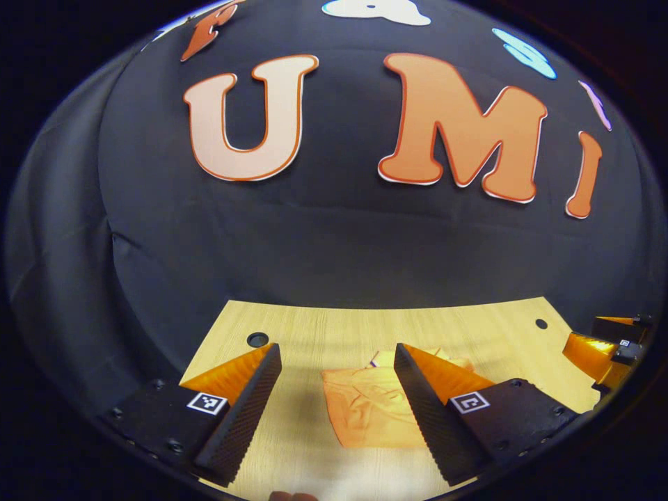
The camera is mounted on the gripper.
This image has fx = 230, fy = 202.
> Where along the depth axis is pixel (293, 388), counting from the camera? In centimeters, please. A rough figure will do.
Around 37 cm.
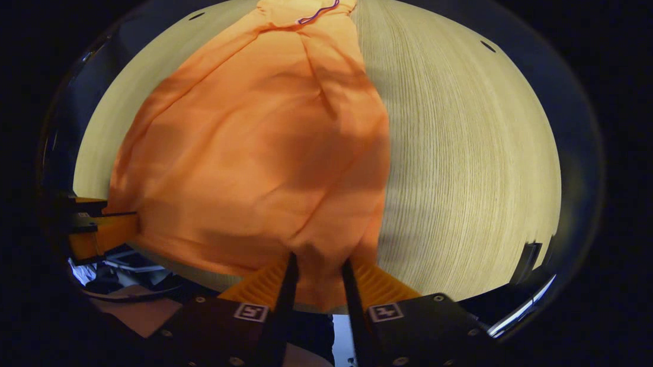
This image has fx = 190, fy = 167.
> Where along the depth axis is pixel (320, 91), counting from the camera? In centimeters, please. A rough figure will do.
Around 15 cm.
